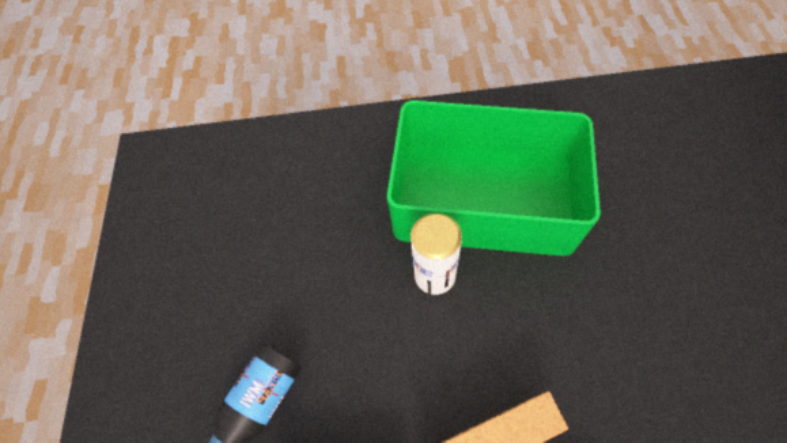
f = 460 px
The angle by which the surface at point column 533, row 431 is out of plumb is 90 deg.
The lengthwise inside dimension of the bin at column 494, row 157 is 237 millimetres.
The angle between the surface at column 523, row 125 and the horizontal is 90 deg.
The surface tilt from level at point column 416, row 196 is 0 deg.
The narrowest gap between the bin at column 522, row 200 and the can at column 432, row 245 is 17 millimetres.
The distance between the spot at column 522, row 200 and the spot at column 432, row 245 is 217 millimetres.
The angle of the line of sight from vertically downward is 25 deg.
